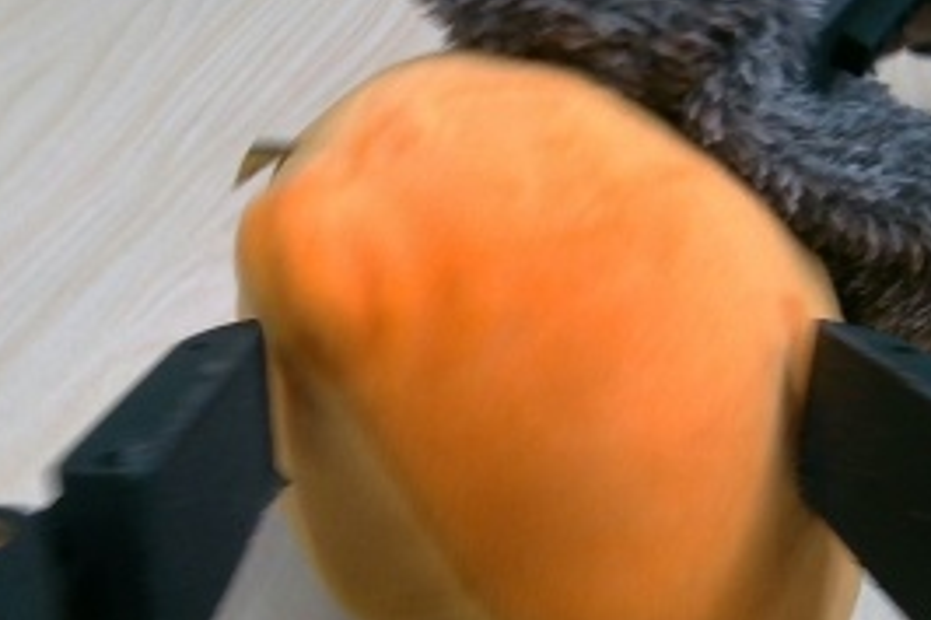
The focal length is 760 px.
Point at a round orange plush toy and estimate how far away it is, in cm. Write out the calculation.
Pixel: (533, 292)
Endpoints: (276, 420), (806, 378)
Span in the image = sqrt((806 - 276)**2 + (420 - 378)**2) = 532 px
True span ~ 6.4 cm
Distance from the camera = focal length * true span / span in the image = 760 * 6.4 / 532 = 9.1 cm
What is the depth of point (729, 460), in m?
0.084
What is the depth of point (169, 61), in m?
0.325
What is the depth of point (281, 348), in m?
0.090
